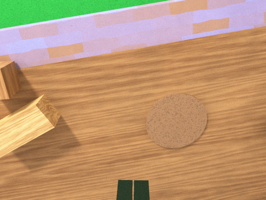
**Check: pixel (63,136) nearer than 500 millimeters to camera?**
Yes

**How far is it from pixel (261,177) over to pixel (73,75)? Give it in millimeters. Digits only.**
372

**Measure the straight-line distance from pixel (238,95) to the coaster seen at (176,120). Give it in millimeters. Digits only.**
99

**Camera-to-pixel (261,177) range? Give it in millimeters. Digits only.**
395

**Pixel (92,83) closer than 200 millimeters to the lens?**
No

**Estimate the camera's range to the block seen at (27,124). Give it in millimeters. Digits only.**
280

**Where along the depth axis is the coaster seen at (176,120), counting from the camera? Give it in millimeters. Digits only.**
329

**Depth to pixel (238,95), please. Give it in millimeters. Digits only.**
324

